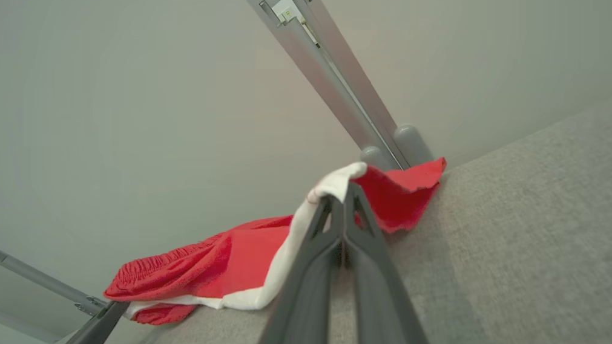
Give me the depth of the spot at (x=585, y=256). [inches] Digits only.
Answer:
4.2
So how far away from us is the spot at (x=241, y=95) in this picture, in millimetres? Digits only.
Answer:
478
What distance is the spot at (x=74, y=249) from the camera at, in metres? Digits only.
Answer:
0.807
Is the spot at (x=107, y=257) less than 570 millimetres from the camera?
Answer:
no
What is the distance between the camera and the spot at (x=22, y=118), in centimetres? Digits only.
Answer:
55.9
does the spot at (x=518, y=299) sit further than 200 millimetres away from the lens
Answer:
no
